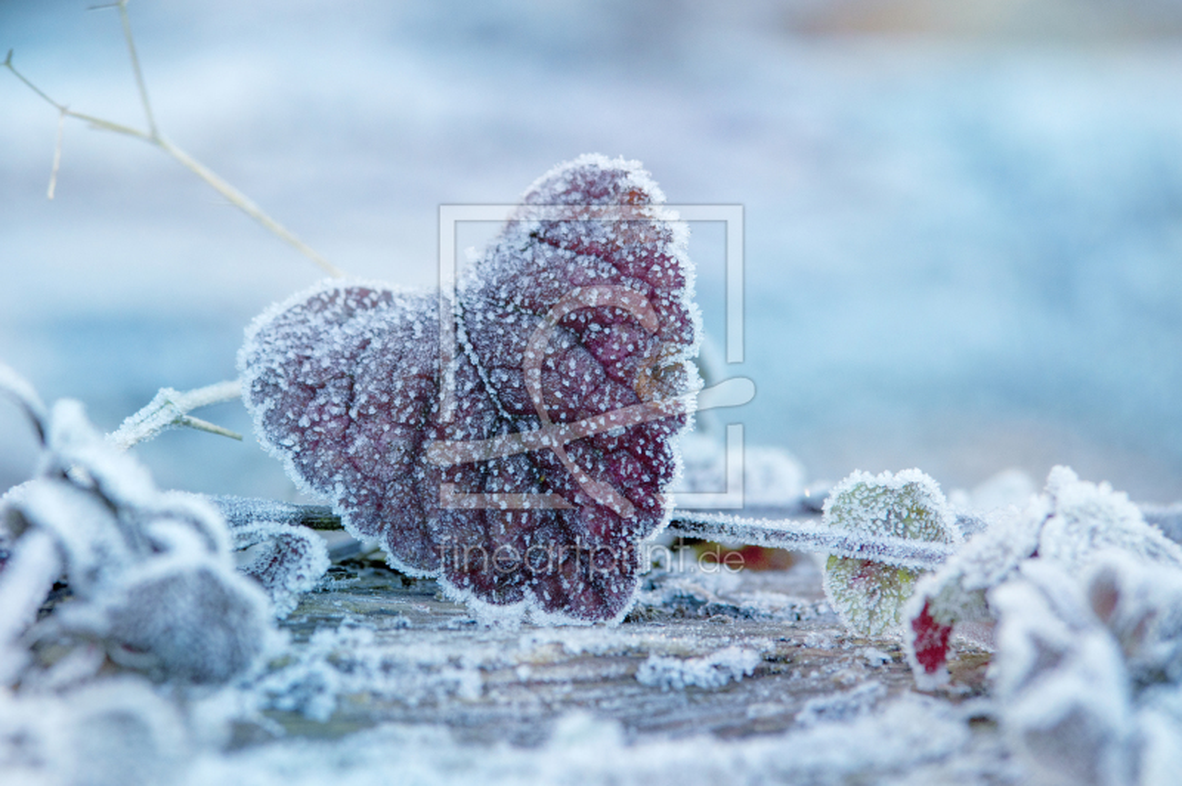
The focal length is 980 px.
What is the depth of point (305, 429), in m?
0.096
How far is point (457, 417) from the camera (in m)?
0.095
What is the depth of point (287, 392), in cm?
9.5
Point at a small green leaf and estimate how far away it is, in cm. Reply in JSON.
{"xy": [882, 517], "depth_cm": 10.0}
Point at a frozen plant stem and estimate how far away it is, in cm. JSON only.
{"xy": [687, 526], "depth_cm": 10.3}
